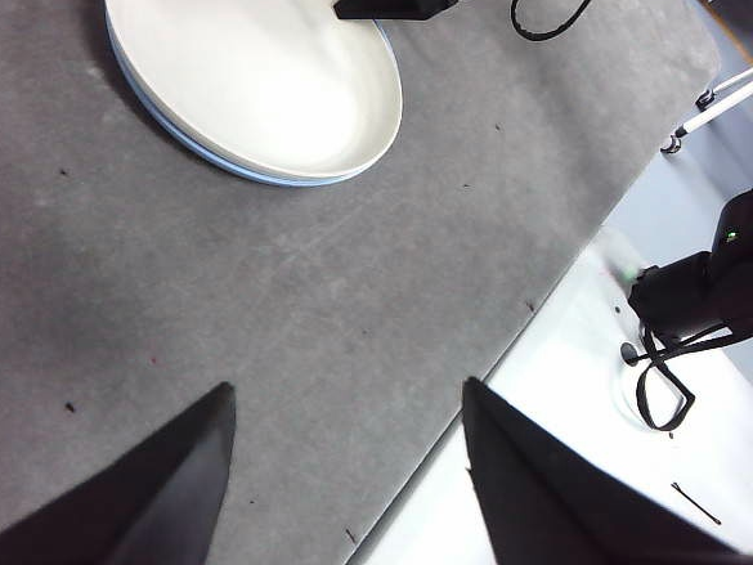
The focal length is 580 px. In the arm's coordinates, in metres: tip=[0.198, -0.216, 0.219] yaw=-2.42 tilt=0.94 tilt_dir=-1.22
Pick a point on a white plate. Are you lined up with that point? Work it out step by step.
White plate: pixel (252, 63)
Spot straight below the gripper: (173, 497)
Gap right in the image ~ 0.012 m
Gap up in the image ~ 0.269 m
Image right, in the arm's axes = (cos(yaw), sin(yaw)) = (cos(-2.42), sin(-2.42)) = (-0.751, -0.661)
Image up, in the arm's axes = (-sin(yaw), cos(yaw)) = (0.661, -0.751)
Move = gap right * image right + gap up * image up = 0.012 * (-0.751, -0.661) + 0.269 * (0.661, -0.751) = (0.169, -0.210) m
Goal = tip + move = (0.198, -0.216) + (0.169, -0.210) = (0.367, -0.426) m
Length of the move = sqrt(0.169**2 + (-0.210)**2) = 0.270 m
Lined up (within 0.02 m)? 0.270 >= 0.02, so no
